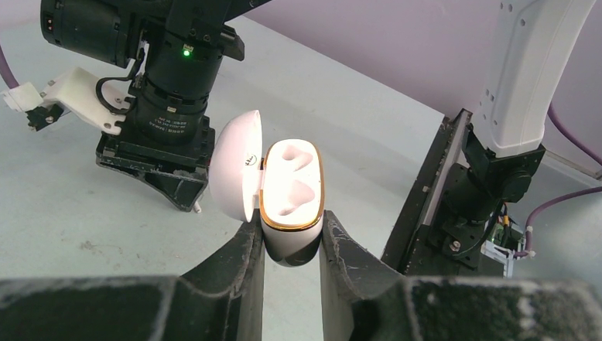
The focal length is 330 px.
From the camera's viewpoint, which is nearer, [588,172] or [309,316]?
[309,316]

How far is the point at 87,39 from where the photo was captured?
0.763 ft

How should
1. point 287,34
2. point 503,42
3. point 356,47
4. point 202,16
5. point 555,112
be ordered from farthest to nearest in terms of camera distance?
point 287,34 > point 356,47 > point 555,112 > point 503,42 > point 202,16

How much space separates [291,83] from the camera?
64.0cm

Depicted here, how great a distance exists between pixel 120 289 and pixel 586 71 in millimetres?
781

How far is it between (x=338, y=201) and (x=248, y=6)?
0.290m

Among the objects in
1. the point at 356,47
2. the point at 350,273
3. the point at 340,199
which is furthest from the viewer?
the point at 356,47

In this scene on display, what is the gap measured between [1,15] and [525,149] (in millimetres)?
809

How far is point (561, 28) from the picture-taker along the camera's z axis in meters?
0.272

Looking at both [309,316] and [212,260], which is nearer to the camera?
[212,260]

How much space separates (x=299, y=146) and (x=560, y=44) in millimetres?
284

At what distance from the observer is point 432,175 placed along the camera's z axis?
0.550m

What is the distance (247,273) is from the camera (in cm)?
8.0

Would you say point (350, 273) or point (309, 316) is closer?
point (350, 273)

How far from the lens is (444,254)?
422mm

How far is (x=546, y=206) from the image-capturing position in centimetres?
54.9

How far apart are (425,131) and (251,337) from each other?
2.019ft

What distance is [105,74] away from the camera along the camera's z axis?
1.753 feet

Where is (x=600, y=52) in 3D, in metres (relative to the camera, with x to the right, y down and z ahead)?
(0.506, -0.200, 0.560)

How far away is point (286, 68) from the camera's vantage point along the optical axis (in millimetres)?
677

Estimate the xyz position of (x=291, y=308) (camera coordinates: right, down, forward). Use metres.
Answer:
(-0.010, 0.142, 0.338)

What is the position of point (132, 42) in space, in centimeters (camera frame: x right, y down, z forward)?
(-12.4, -9.4, 24.5)

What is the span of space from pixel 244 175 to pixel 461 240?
16.19 inches
